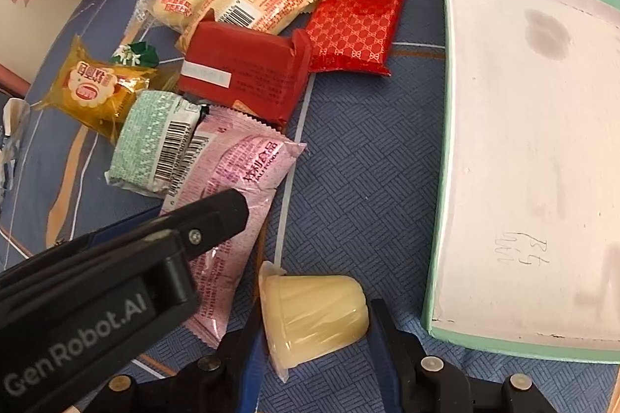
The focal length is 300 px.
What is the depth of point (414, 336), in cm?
8.7
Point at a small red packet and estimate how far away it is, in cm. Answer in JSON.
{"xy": [350, 28], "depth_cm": 14.3}
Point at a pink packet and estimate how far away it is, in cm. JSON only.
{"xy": [232, 151], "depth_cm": 12.2}
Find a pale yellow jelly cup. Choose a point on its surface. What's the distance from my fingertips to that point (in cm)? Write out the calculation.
Where the fingertips would meet: pixel (319, 310), depth ≈ 12.9 cm
Pale yellow jelly cup: pixel (312, 316), depth ≈ 9.9 cm
Forward = object depth - fingertip depth = 9.9 - 12.9 = -3.0 cm
Right of the fingertips ≈ -0.3 cm
Down from the fingertips ≈ -0.6 cm
Straight-line distance = √(forward² + right² + down²) = √((-3.0)² + (-0.3)² + (-0.6)²) = 3.1 cm
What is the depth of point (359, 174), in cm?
13.9
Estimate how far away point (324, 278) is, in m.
0.11
